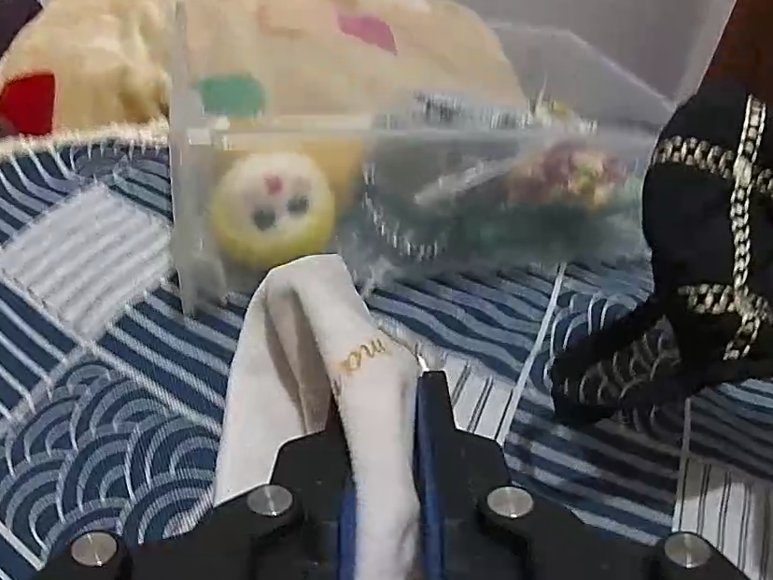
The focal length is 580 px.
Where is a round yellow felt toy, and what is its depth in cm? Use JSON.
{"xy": [275, 201], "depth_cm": 19.1}
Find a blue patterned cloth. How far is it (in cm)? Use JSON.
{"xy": [16, 386], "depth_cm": 16.6}
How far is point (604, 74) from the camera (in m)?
0.33
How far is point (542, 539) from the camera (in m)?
0.07
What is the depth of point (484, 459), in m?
0.09
